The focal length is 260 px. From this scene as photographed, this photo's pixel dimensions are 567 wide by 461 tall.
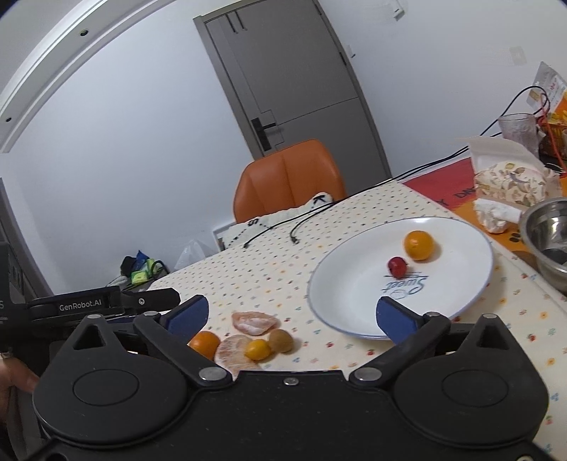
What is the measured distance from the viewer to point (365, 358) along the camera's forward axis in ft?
0.717

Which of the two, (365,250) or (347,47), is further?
(347,47)

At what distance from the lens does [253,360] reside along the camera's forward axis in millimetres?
265

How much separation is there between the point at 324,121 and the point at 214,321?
1630mm

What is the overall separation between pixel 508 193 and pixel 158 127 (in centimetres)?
196.9

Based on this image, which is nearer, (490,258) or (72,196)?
(490,258)

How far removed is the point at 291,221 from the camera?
0.667 metres

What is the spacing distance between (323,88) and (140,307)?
5.948 feet

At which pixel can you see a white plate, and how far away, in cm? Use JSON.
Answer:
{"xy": [354, 284], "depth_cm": 31.8}

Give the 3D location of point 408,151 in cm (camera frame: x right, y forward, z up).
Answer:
(68.4, 139.3, 48.3)

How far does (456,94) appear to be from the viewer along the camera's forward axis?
759 millimetres

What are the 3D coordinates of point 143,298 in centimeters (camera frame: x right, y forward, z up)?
(-11.8, 18.4, -5.1)

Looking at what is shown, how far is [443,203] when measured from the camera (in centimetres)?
42.3

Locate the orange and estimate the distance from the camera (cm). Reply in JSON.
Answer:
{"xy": [204, 343], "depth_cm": 28.1}

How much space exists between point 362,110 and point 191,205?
4.585 ft

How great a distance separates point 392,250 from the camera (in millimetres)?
332

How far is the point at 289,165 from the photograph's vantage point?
1.038 m

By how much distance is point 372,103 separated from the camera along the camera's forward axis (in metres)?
1.559

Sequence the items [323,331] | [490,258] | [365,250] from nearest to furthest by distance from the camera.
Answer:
[490,258], [323,331], [365,250]
